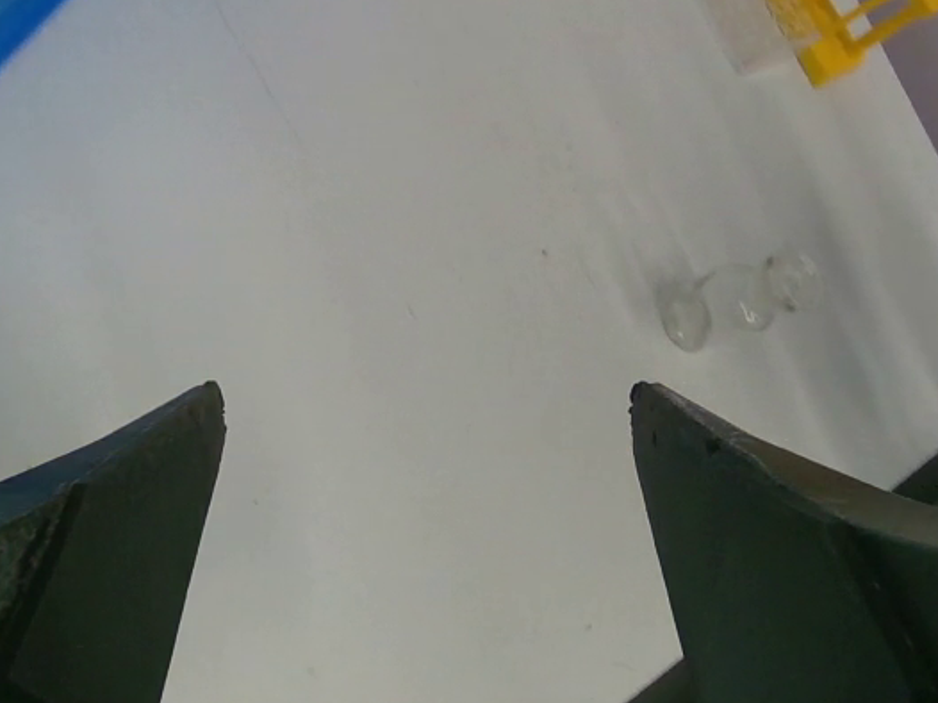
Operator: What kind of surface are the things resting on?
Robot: They are on a plain, off-white surface with a few small marks.
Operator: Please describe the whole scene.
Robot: The camera looks at a mostly empty whitish surface, with a dark gripper finger on each side at the bottom. A clear, glassy-looking object with rounded parts lies to the right, and a yellow frame-like item with a transparent part beside it is cut off at the top right. A bit of something blue shows in the top left corner.
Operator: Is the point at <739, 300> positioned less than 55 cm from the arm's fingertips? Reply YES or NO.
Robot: YES
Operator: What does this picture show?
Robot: Two dark gripper fingers reach over a pale surface with a small clear, see-through object on the right and part of a yellow item at the top right.
